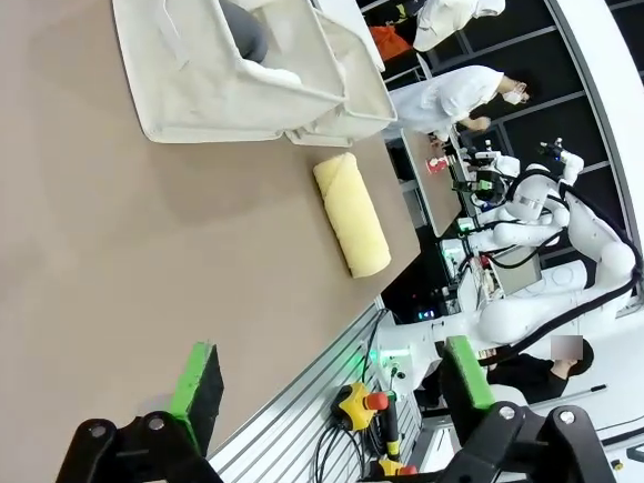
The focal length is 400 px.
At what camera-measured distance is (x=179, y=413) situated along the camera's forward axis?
0.341 ft

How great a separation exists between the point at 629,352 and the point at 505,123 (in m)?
2.50

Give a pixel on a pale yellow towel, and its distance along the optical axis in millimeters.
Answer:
(351, 213), 668 millimeters

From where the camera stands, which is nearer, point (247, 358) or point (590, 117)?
point (247, 358)

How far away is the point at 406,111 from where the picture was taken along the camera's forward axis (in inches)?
80.17

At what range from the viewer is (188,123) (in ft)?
1.31

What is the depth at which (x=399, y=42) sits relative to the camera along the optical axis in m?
2.62

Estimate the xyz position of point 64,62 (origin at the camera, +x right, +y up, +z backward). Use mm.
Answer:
(-249, 172, -307)

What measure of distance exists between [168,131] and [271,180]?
203 millimetres

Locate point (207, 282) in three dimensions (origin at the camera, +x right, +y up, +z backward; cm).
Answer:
(-12.1, -4.3, -41.1)

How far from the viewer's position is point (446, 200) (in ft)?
8.10

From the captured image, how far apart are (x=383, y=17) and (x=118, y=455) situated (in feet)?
13.23

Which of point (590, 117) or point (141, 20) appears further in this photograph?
point (590, 117)

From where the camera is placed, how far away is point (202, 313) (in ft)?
1.29

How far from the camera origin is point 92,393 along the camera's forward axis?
0.26 metres

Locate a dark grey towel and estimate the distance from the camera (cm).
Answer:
(243, 27), 48.4 cm

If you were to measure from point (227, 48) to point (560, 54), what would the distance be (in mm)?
3981

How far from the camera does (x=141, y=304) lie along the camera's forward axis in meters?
0.33

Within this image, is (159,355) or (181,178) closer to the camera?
(159,355)
